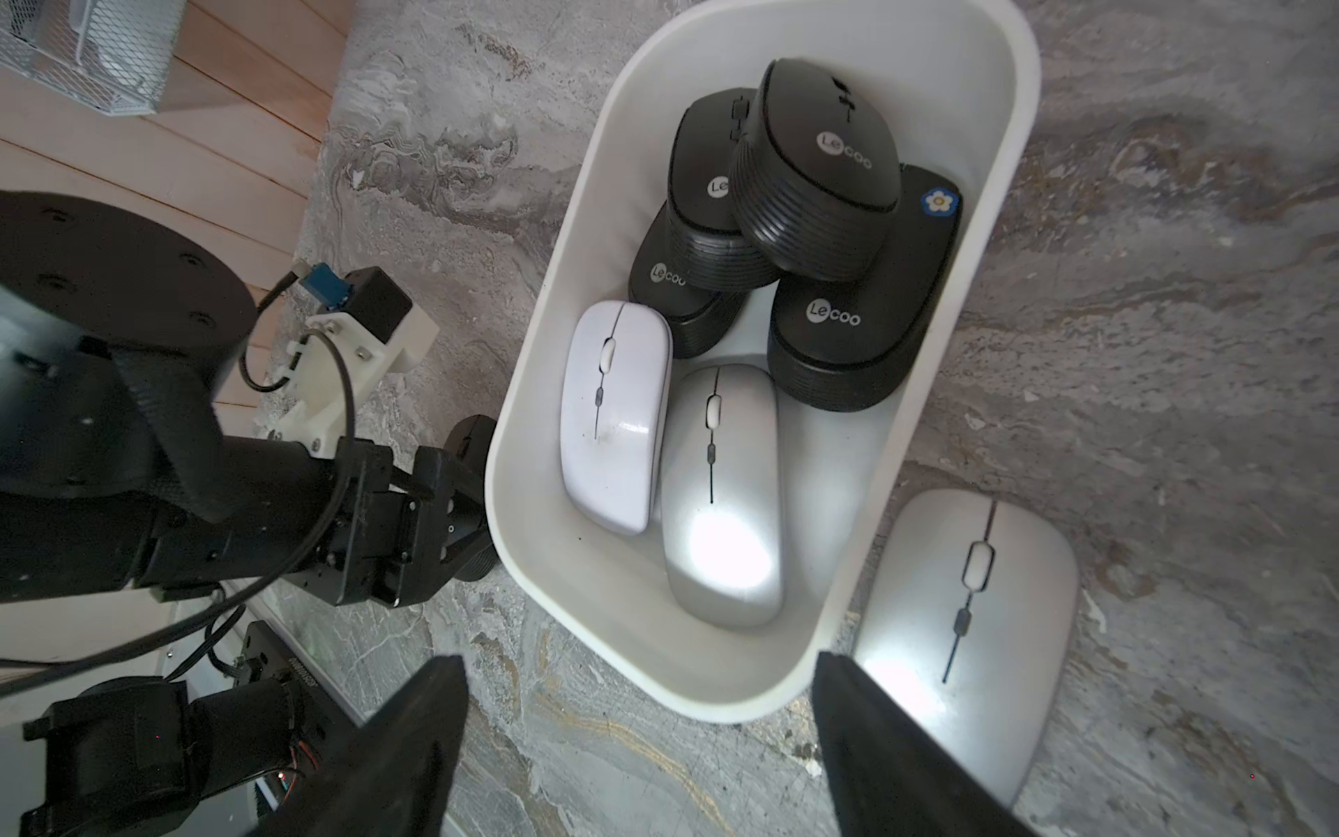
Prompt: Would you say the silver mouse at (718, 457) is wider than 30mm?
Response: yes

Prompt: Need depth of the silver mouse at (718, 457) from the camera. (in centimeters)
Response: 20.8cm

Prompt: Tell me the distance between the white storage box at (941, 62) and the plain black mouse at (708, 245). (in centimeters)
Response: 9.5cm

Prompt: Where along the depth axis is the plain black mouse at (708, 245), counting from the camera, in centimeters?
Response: 19.0cm

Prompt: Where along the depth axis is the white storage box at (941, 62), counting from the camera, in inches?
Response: 6.3in

